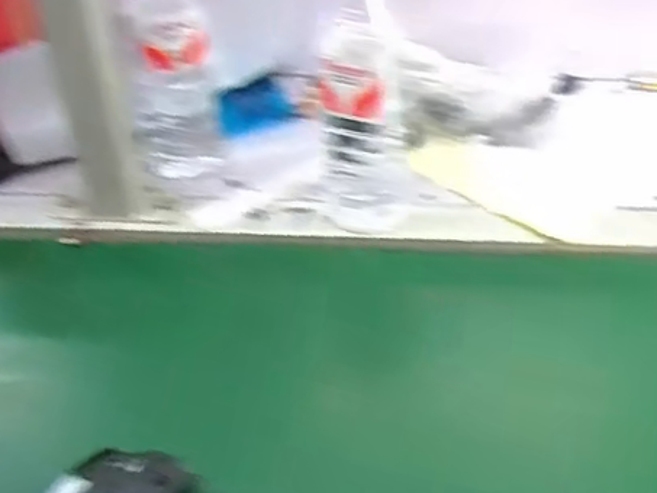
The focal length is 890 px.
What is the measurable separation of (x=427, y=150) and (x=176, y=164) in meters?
0.220

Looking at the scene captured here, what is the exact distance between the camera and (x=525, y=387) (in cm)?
79.2

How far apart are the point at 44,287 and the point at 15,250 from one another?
4.2 centimetres

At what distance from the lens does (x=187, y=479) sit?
0.526 metres

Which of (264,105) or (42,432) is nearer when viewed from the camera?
(42,432)

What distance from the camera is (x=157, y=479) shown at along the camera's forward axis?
50.8 centimetres

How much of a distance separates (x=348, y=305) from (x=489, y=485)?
0.198 metres

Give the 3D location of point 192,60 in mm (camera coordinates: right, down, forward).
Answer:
(-113, -155, 747)

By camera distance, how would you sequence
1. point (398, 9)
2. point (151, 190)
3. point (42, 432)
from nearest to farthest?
point (42, 432) < point (151, 190) < point (398, 9)

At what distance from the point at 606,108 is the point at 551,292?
0.186 meters

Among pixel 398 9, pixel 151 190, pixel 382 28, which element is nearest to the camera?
pixel 382 28

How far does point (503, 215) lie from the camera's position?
72.4cm

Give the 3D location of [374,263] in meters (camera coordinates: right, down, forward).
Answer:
(0.040, 0.014, 0.755)

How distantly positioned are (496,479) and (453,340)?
4.91 inches

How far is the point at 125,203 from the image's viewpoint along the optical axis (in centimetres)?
74.3

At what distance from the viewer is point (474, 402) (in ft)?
2.542

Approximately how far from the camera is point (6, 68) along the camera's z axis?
77.2cm

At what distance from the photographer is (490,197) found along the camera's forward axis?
737 mm

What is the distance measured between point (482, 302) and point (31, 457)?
390mm

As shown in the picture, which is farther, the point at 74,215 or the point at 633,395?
the point at 633,395

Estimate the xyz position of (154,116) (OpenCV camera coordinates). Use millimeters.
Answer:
(-145, -109, 751)

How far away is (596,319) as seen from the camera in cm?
81.2

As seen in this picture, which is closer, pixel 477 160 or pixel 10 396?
pixel 10 396
